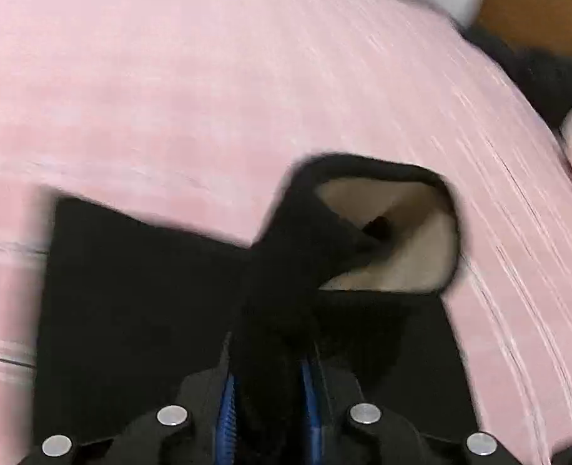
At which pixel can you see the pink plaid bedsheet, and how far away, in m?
[147,87], 0.399 m

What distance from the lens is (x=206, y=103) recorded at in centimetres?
40.9

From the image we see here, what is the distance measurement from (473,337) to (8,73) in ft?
1.896

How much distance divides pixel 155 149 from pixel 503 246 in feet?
1.285

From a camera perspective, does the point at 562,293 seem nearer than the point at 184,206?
No

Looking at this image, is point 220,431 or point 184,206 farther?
point 184,206

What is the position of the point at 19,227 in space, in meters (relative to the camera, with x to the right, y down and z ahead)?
(-0.202, -0.005, 0.244)

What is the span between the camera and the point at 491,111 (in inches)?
28.09

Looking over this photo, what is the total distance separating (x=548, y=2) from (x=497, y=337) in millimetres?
1719

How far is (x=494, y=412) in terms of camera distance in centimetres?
26.0

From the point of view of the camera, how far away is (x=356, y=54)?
0.646 metres

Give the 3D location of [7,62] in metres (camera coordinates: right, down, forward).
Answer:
(-0.350, -0.221, 0.364)

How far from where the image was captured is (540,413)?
26.8cm

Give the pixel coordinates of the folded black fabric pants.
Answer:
(147, 336)

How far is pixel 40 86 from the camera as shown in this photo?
0.352 m

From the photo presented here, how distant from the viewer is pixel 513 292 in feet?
1.171

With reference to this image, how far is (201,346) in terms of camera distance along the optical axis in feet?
0.705

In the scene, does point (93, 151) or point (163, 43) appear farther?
point (163, 43)

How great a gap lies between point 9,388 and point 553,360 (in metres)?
0.466
